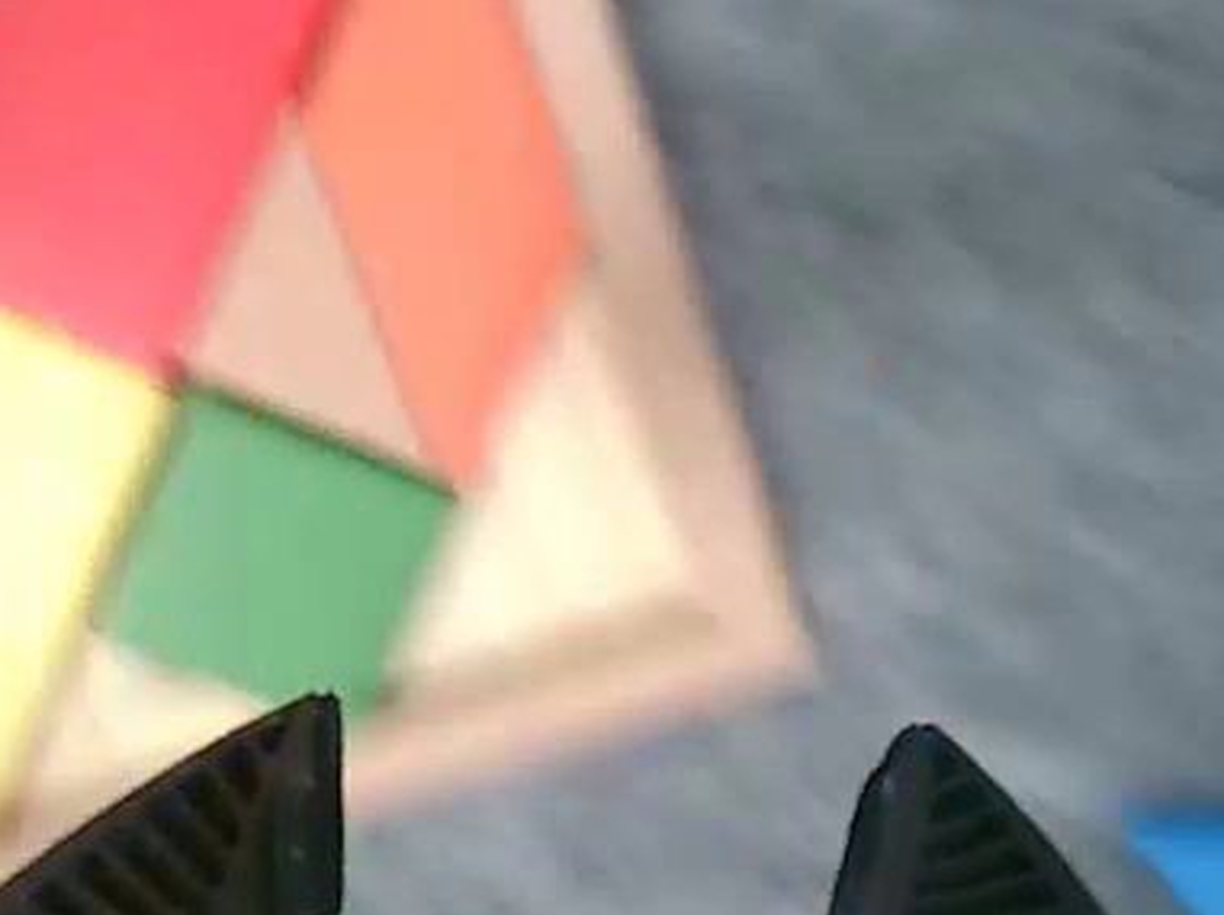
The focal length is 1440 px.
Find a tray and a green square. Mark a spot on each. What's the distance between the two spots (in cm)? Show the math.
Tray: pixel (656, 319), depth ≈ 16.9 cm
Green square: pixel (277, 560), depth ≈ 18.1 cm
Difference in the image plane ≈ 5.4 cm
Depth difference = 18.1 − 16.9 = 1.2 cm
Straight-line distance = √(difference in the image plane² + depth difference²) = √(5.4² + 1.2²) = 5.5 cm
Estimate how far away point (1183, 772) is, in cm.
19.1
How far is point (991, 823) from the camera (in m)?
0.109
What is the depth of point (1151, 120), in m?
0.168
